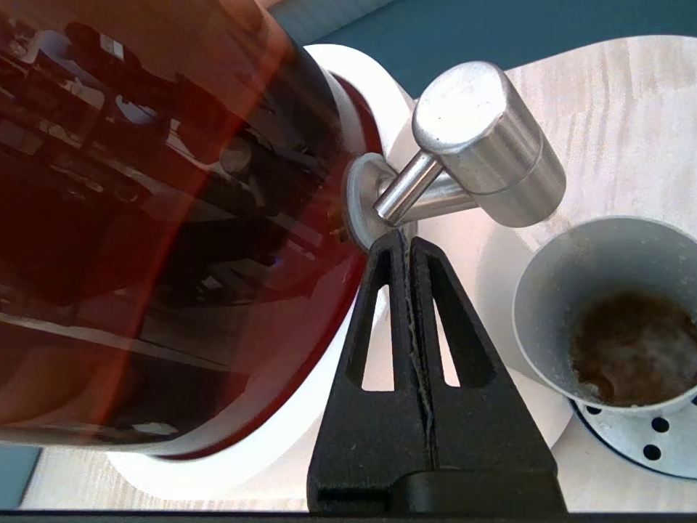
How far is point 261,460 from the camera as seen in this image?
5.89 inches

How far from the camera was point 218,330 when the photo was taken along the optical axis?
14.4 centimetres

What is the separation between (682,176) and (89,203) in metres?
0.361

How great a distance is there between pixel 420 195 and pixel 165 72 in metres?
0.074

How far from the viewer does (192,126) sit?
12.7cm

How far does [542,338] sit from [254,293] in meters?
0.137

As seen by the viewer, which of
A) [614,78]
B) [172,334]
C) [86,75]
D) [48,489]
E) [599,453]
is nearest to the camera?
[86,75]

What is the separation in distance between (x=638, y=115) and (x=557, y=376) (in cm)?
25.4

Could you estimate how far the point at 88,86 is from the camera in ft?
0.358

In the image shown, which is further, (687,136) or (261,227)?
(687,136)

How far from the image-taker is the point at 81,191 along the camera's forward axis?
114 millimetres

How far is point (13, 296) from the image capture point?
0.111m

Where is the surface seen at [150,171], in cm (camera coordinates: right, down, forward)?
(-5.1, -2.3, 12.2)

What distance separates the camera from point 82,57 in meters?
0.107

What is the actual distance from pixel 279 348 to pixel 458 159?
81 mm

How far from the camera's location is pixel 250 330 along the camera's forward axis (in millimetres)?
147

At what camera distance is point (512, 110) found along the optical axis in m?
0.105

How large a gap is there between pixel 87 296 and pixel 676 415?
0.275m

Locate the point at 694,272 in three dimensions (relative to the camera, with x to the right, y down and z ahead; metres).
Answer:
(0.137, 0.004, 0.182)

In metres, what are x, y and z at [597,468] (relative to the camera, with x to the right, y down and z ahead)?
(0.158, 0.131, 0.290)

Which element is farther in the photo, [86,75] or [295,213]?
[295,213]

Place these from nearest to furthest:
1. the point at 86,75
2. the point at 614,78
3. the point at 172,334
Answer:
the point at 86,75
the point at 172,334
the point at 614,78

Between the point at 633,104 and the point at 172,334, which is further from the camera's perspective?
the point at 633,104
